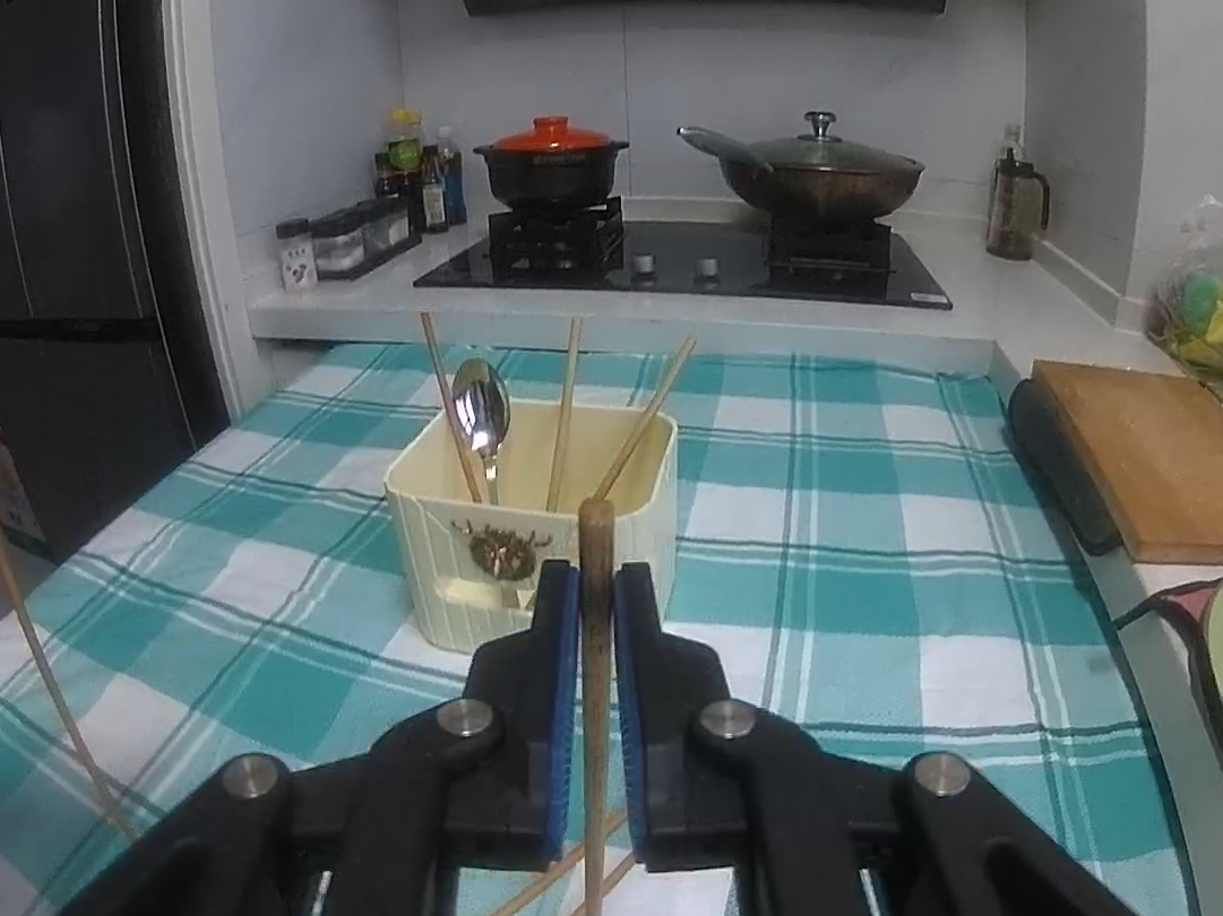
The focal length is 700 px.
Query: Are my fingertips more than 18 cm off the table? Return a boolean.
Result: true
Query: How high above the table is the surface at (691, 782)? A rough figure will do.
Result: Its height is 27 cm.
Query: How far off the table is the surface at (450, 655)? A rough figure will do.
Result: Its height is 0 cm.
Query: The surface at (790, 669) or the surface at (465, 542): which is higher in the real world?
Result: The surface at (465, 542) is higher.
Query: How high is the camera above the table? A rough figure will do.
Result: It's 34 cm up.
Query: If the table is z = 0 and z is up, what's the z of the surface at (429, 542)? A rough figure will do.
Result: Its height is 9 cm.
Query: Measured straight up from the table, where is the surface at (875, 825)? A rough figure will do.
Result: Its height is 27 cm.
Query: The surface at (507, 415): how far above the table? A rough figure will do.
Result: It's 11 cm up.
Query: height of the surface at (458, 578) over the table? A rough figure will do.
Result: Its height is 7 cm.
